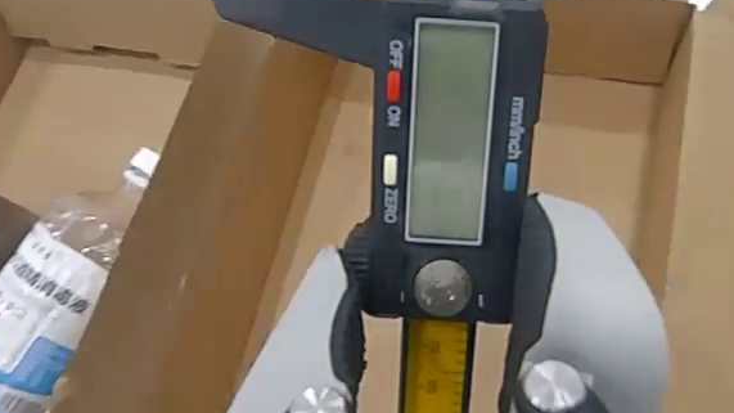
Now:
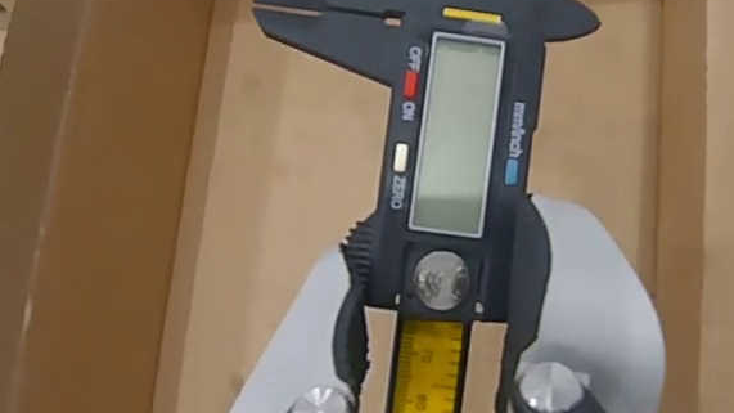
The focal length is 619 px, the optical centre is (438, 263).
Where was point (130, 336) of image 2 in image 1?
[234, 317]
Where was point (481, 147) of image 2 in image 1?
moved
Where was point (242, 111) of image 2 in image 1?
[340, 166]
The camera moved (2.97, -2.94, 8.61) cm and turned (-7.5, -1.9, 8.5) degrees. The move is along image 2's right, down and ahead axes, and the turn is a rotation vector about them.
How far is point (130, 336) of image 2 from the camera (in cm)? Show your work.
Same point in image 1: (234, 317)
Lens distortion: small
Without the rotation = (234, 317) rotated by (7.5, 1.9, -8.5) degrees = (262, 264)
Shift in x = 262 - 130 = 132 px
Pixels from centre = 262 - 438 = -176 px
Depth = (focal length × move right - pixels from centre × move ahead) / shift = (619 × 2.97 - (-176) × 8.61) / 132 = (1838.43 - (-1515.36)) / 132 = 3353.79 / 132 = 25.4 cm
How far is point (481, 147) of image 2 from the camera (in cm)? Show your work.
Same point in image 1: it moved, so can't triangulate
Depth ≈ 12.9 cm
